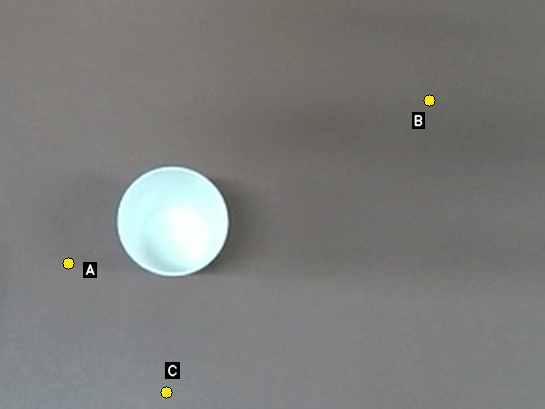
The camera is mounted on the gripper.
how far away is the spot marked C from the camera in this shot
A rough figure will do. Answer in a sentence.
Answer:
The spot marked C appears at a camera distance of 55 centimetres.
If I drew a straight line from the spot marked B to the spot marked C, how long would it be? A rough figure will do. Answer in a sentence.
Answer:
The real-world distance between the spot marked B and the spot marked C is approximately 32 centimetres.
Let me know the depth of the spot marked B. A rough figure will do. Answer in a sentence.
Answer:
Seen from the camera, the spot marked B lies at a depth of 62 centimetres.
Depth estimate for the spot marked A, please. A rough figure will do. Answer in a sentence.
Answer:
The spot marked A is at a depth of 56 centimetres.
